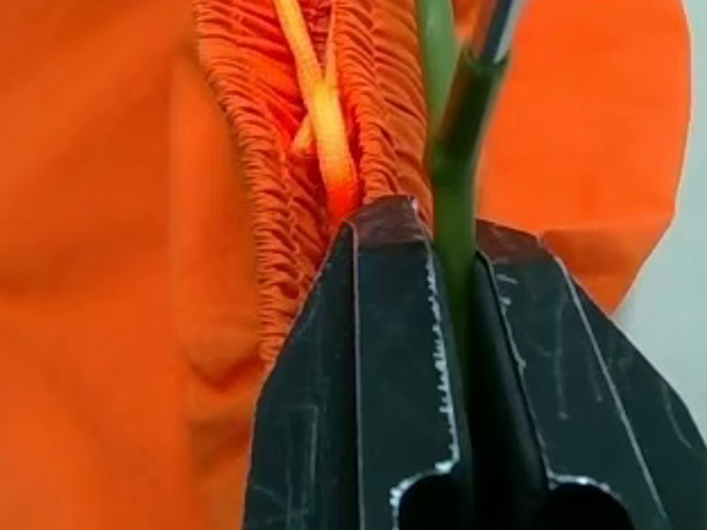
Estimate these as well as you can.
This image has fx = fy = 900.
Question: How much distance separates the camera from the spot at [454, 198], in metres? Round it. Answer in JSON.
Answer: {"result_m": 0.08}

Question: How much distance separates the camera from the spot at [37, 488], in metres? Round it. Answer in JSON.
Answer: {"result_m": 0.18}

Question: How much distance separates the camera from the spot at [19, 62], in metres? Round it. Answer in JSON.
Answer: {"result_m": 0.23}

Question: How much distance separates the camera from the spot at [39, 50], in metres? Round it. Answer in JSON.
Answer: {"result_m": 0.23}

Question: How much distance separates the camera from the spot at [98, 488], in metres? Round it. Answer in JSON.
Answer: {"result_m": 0.18}

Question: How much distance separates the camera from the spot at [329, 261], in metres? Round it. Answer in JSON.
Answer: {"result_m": 0.08}

